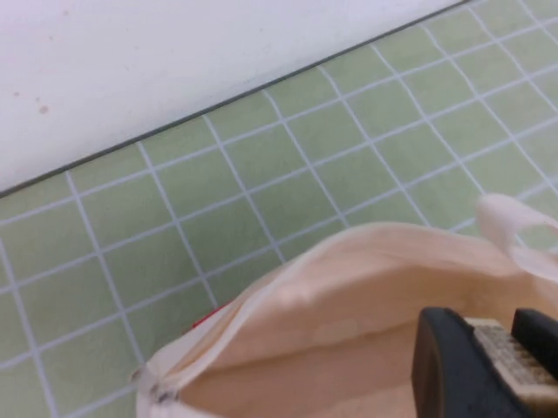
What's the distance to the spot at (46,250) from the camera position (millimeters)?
approx. 362 mm

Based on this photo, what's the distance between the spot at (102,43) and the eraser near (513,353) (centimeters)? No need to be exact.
approx. 30 cm

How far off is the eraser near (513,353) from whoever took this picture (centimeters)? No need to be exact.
approx. 10 cm

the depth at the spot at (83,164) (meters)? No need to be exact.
approx. 0.40 m

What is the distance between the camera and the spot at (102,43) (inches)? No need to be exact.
approx. 13 in

